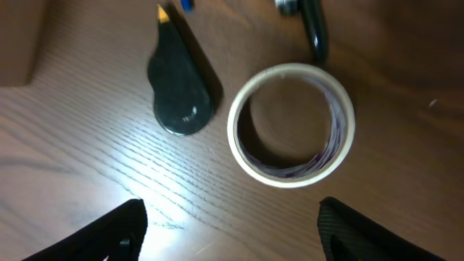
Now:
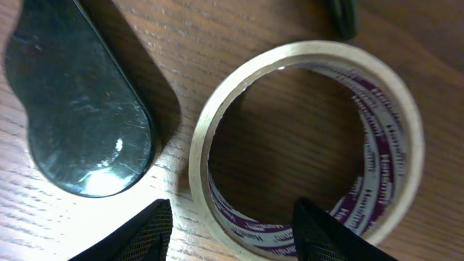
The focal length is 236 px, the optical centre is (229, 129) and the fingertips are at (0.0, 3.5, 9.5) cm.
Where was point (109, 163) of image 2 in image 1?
[189, 119]
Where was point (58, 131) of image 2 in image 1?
[168, 103]
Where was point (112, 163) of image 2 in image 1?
[191, 119]
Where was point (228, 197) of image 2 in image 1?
[246, 146]
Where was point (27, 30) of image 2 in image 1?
[159, 54]
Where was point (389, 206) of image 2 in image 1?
[334, 155]
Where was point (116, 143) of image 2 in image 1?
[193, 110]
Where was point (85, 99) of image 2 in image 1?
[181, 88]
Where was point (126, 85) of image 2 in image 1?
[201, 83]
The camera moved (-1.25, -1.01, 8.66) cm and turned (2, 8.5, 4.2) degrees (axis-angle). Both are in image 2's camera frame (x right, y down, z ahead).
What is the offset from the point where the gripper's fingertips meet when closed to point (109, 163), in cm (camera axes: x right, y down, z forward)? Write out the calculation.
Same point in image 1: (189, 119)
Lens distortion: small
Corrected for the turn = (189, 119) rotated by (-2, -8.5, -4.2) degrees = (151, 131)
Disparity in x = 151 − 109 = 42 px
Pixels from centre = 151 − 229 = -78 px
Depth = (focal length × move right − pixels from centre × move ahead) / disparity = (236 × (-1.25) − (-78) × 8.66) / 42 = (-295 − (-675.48)) / 42 = 380.48 / 42 = 9.1 cm
Right of the camera = (x − centre x) × depth / focal length = (109 − 229) × 9.1 / 236 = -4.6 cm
Down from the camera = (y − centre y) × depth / focal length = (163 − 129) × 9.1 / 236 = 1.3 cm
Offset = (right, down, depth) − fingertips = (-4.6, 1.3, 9.1) − (0.0, 3.5, 9.5) = (-4.6, -2.2, -0.4) cm
If I closed now, would that point be between the fingertips? no
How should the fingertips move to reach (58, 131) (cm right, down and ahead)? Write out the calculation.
Same point in image 1: (168, 103)
Lens distortion: small
Corrected for the turn = (168, 103) rotated by (-2, -8.5, -4.2) degrees = (128, 116)
Disparity in x = 128 − 58 = 70 px
Pixels from centre = 128 − 229 = -101 px
Depth = (focal length × move right − pixels from centre × move ahead) / disparity = (236 × (-1.25) − (-101) × 8.66) / 70 = (-295 − (-874.66)) / 70 = 579.66 / 70 = 8.3 cm
Right of the camera = (x − centre x) × depth / focal length = (58 − 229) × 8.3 / 236 = -6.0 cm
Down from the camera = (y − centre y) × depth / focal length = (131 − 129) × 8.3 / 236 = 0.1 cm
Offset = (right, down, depth) − fingertips = (-6.0, 0.1, 8.3) − (0.0, 3.5, 9.5) = (-6.0, -3.4, -1.2) cm
If I closed now, would that point be between the fingertips? no
